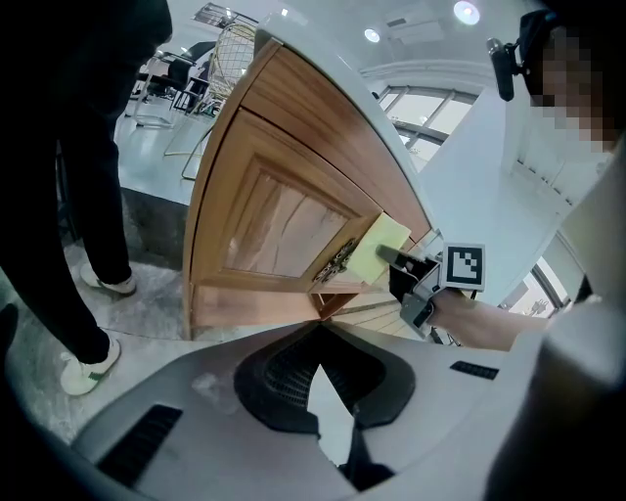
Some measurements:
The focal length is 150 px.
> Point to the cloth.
x=376, y=249
